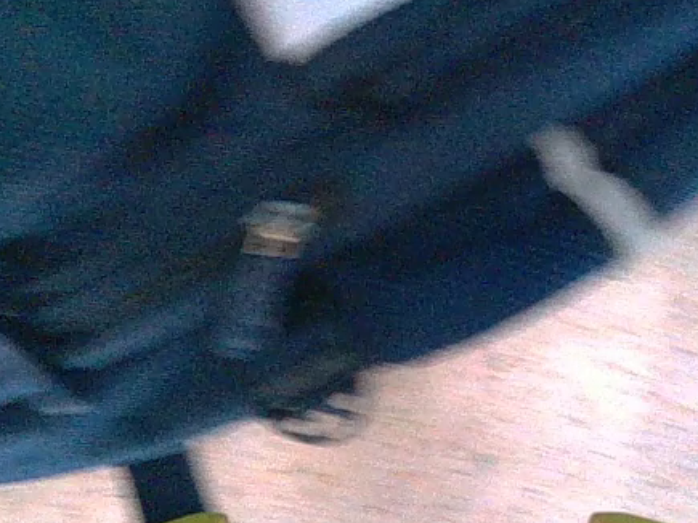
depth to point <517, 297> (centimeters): 17.1
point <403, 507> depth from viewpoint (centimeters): 19.9
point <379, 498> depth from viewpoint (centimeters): 19.9
